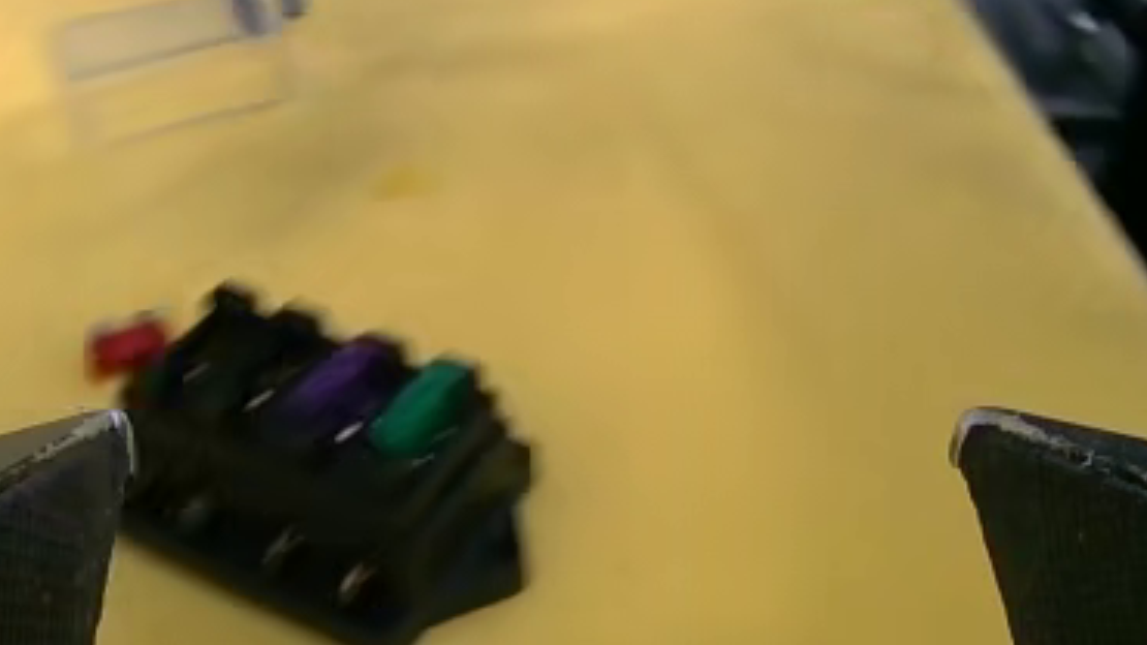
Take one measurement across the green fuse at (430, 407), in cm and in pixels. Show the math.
Actual size ≈ 1.9 cm
Edges: (383, 455), (471, 367)
Size in pixels = sqrt((471 - 383)^2 + (455 - 367)^2) = 124 px
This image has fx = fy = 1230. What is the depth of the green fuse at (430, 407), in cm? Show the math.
Depth = focal length * actual size / size in pixels = 1230 * 1.9 / 124 = 18.8 cm
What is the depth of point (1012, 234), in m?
0.262
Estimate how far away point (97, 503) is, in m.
0.095
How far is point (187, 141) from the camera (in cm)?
30.4
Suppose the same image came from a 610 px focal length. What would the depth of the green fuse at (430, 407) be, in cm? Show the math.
Depth = focal length * actual size / size in pixels = 610 * 1.9 / 124 = 9.3 cm
